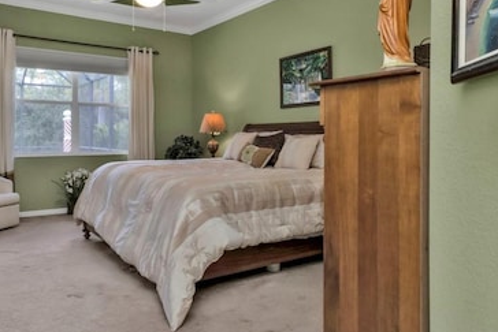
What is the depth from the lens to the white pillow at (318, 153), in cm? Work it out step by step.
Edge pixels: (322, 135), (314, 168)
Physical span across the view ≈ 32.8 cm
Apparent span = √((322 - 314)² + (168 - 135)²) = 34 px
Focal length ≈ 400 px
Depth = focal length · physical span / apparent span = 400 · 32.8 / 34 = 385.9 cm
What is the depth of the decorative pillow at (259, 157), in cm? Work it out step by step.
Edge pixels: (240, 152), (271, 159)
Physical span across the view ≈ 32.7 cm
Apparent span = √((271 - 240)² + (159 - 152)²) = 32 px
Depth = focal length · physical span / apparent span = 400 · 32.7 / 32 = 408.8 cm
